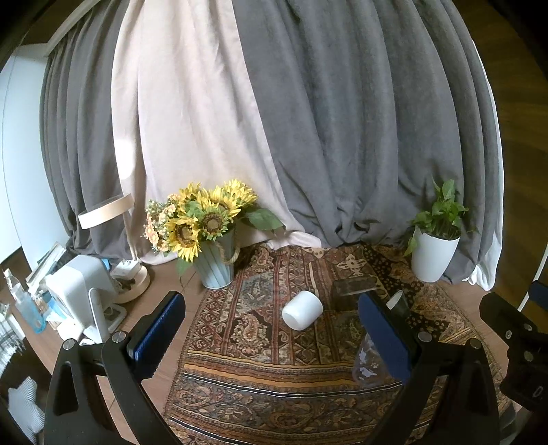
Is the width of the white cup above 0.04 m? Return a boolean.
true
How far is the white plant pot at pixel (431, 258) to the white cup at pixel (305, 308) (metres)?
0.361 m
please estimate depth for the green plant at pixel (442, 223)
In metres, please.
0.423 m
